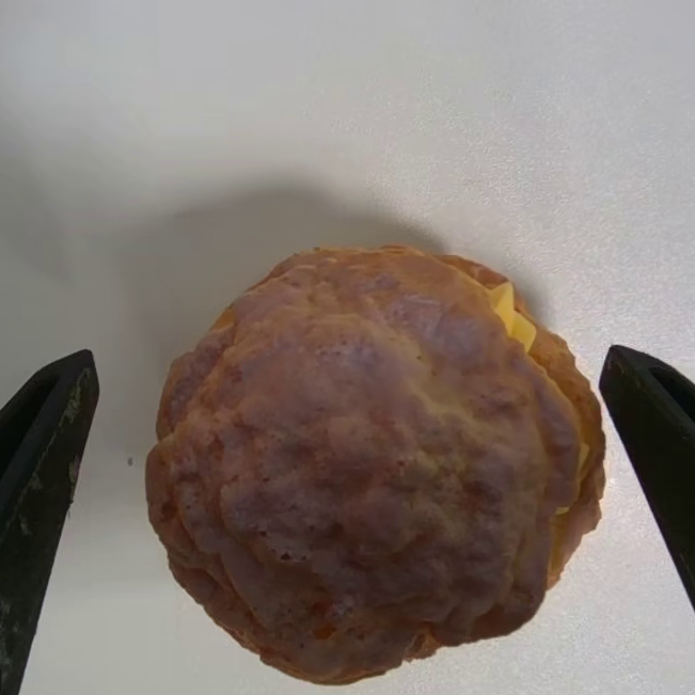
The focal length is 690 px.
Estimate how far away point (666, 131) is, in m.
0.14
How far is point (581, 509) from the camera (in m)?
0.11
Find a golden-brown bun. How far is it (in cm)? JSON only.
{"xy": [364, 476], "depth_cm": 8.8}
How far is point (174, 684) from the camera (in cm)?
16.3
